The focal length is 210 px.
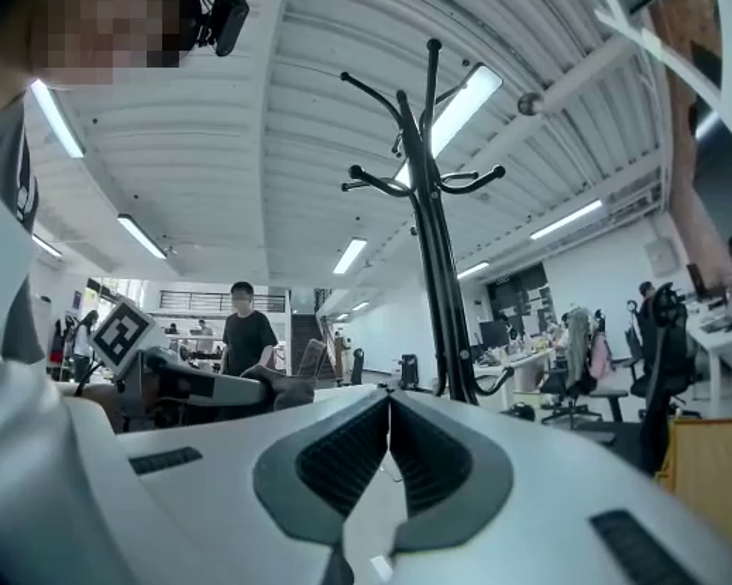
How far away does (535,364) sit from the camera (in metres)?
2.379

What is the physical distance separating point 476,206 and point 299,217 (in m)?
2.451

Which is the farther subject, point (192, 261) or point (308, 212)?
point (192, 261)

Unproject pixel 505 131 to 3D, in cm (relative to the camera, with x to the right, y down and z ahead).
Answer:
(124.8, -149.2, 142.2)

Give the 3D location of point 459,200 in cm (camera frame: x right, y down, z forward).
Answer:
(121.9, -122.6, 252.5)

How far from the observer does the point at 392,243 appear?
3391 mm

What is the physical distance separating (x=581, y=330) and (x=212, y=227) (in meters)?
4.473

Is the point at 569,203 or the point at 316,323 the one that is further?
the point at 316,323

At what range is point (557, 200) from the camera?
7.551 feet

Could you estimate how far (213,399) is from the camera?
0.509 feet

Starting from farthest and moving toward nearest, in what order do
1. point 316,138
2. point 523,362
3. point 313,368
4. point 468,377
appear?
1. point 523,362
2. point 316,138
3. point 468,377
4. point 313,368

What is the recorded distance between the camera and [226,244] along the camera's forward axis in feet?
10.073

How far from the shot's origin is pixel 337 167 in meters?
1.994

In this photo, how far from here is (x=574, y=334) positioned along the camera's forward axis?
4.586 feet

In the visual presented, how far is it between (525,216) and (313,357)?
12.699 ft

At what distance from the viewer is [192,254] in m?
3.134

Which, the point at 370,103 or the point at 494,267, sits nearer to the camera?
the point at 370,103

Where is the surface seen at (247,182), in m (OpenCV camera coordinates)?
(-1.280, -1.157, 1.994)

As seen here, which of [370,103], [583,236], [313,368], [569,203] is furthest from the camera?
[583,236]

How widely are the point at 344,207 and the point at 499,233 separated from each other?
2750 mm

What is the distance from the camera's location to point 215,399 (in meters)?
0.156

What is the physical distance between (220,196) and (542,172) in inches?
150.97

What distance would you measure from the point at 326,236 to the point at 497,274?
3523mm
